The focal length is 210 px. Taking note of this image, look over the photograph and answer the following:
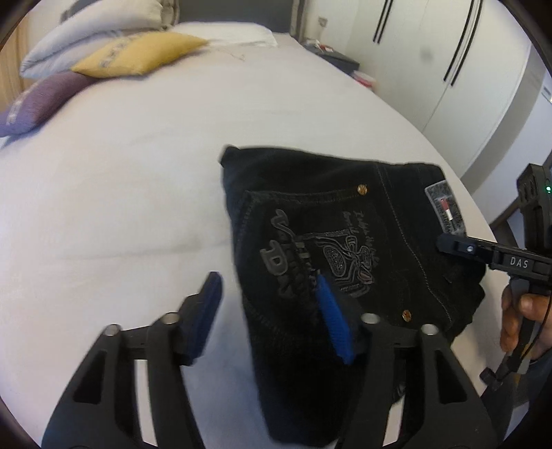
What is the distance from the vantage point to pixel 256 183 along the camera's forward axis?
0.163m

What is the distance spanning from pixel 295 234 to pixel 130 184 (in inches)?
7.44

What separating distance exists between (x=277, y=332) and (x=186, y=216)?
0.131 metres

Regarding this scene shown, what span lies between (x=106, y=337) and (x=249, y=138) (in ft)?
0.885

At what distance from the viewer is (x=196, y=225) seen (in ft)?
0.597

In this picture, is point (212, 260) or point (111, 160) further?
point (111, 160)

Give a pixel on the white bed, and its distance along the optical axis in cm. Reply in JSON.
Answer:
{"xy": [120, 207], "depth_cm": 18.0}

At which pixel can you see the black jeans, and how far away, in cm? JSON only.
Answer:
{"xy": [345, 241], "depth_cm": 15.5}

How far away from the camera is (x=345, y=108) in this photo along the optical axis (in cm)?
40.0

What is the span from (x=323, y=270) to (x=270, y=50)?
1.046 metres

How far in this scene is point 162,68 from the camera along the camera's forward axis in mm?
476

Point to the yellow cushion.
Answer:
[137,55]

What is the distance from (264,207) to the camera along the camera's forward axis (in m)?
0.148

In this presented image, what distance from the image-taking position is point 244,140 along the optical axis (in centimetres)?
26.5

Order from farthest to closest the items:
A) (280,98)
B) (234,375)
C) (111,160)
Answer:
(280,98)
(111,160)
(234,375)

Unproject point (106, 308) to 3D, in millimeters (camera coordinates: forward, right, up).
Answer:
(123, -133, -69)

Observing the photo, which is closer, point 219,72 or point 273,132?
point 273,132

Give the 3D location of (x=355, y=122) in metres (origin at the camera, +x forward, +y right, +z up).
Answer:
(0.364, 0.168, 0.199)

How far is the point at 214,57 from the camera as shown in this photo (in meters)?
0.582

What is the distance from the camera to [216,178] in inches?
8.60
